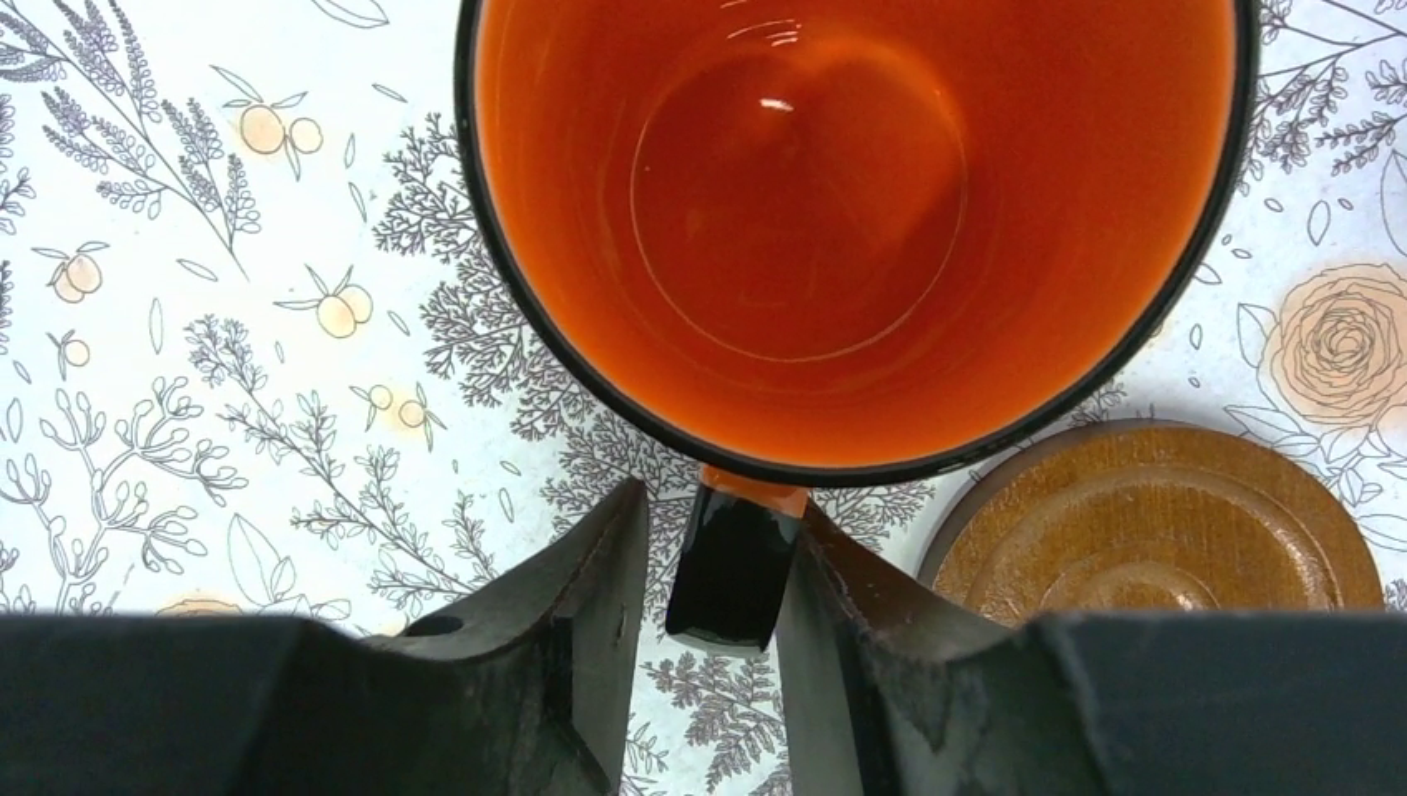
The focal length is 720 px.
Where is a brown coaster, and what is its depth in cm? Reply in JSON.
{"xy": [1162, 531], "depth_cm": 17.0}
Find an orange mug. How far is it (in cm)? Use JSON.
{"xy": [855, 216], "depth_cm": 15.7}
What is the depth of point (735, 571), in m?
0.11
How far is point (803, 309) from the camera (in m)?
0.16
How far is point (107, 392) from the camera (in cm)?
18.4
